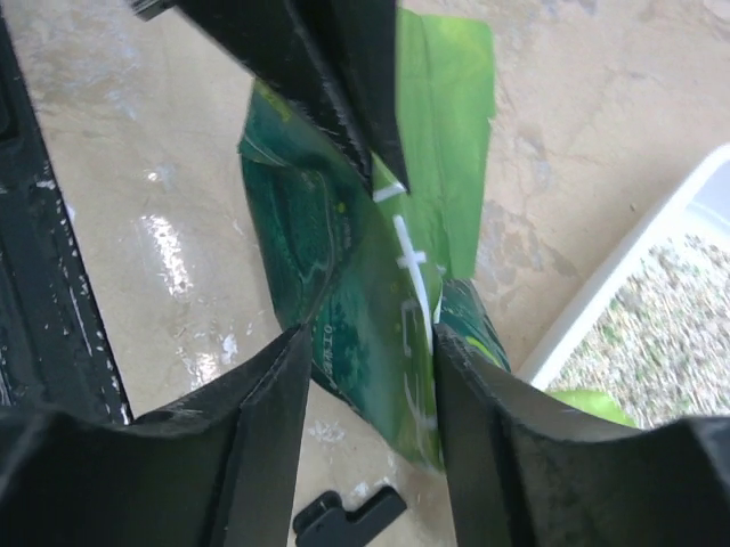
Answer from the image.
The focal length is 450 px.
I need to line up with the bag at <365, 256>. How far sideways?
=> left: 0.002 m
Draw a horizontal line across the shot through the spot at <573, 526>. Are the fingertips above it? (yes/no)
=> yes
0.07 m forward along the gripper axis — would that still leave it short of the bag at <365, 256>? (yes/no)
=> no
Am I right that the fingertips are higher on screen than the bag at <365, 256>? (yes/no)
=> no
